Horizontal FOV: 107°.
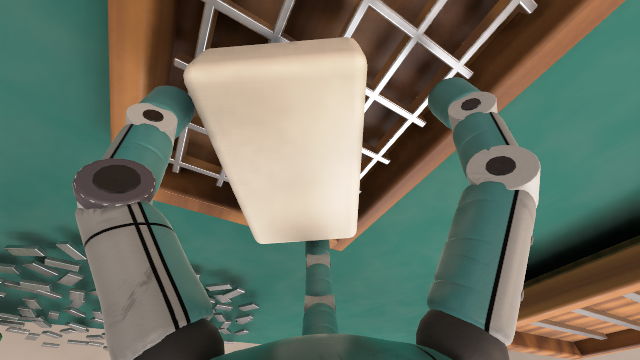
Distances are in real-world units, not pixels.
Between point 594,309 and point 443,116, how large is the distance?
433 mm

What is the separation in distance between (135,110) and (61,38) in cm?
9.5

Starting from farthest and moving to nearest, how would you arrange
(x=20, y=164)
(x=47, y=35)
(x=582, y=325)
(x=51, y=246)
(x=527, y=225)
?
1. (x=582, y=325)
2. (x=51, y=246)
3. (x=20, y=164)
4. (x=47, y=35)
5. (x=527, y=225)

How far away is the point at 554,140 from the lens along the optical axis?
0.561 ft

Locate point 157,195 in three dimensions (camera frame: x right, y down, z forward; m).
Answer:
(-0.097, 0.009, 0.143)

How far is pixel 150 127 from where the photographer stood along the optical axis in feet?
0.236

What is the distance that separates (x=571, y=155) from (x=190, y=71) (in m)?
0.254

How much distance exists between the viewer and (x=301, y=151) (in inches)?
3.72

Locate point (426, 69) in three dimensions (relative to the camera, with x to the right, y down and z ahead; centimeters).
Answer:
(5.6, -5.8, 12.7)

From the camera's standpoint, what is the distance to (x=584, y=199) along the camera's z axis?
0.714ft

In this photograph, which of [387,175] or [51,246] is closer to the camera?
[387,175]

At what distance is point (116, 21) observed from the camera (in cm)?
8.4

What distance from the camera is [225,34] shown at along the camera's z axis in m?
0.112

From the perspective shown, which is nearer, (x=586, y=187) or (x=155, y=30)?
(x=155, y=30)

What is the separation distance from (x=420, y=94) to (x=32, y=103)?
0.219 meters

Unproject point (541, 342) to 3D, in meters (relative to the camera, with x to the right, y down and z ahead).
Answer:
(0.361, 0.265, 0.392)

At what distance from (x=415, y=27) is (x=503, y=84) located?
46 mm

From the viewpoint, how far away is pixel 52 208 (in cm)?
20.0

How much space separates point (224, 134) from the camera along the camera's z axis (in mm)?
88

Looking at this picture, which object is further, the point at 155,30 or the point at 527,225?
the point at 155,30

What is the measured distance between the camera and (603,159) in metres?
0.185

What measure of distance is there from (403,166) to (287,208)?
0.074 m

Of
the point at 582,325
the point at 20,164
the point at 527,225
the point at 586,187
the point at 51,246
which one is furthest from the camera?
the point at 582,325
